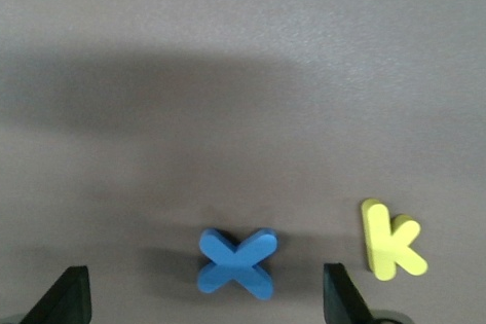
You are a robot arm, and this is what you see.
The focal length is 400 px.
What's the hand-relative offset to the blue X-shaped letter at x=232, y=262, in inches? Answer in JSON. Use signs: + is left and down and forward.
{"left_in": -0.4, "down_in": -0.2, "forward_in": -0.1}
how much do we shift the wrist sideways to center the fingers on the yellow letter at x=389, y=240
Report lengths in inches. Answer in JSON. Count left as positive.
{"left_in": -2.9}
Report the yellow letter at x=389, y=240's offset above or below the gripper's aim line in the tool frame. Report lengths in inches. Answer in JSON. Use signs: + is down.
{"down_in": -0.5}
